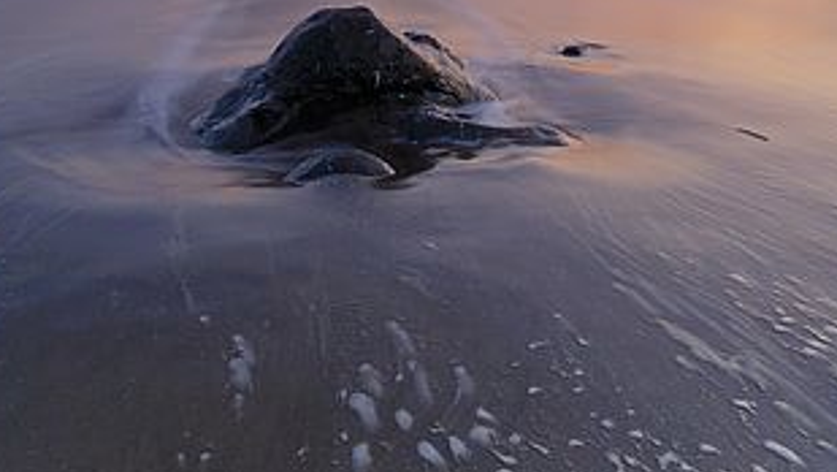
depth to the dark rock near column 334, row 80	299 centimeters
